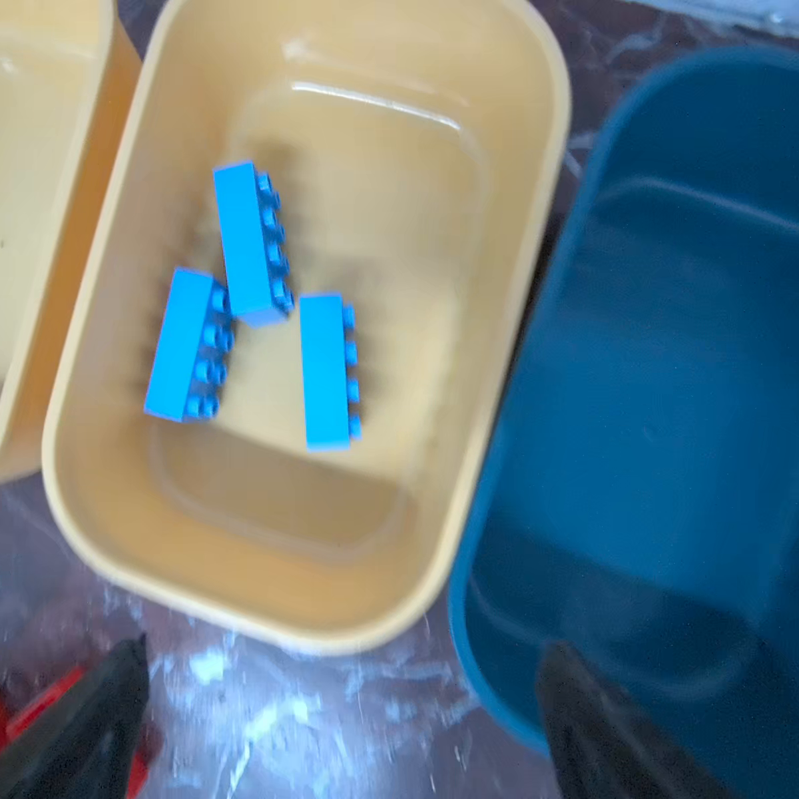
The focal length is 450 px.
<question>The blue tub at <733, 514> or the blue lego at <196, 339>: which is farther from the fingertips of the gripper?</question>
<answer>blue tub</answer>
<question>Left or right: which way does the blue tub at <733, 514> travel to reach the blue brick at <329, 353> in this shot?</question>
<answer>left</answer>
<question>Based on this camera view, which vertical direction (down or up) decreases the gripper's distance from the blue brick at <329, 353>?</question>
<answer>up</answer>
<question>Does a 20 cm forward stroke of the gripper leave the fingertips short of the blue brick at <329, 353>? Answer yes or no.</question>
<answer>No.</answer>
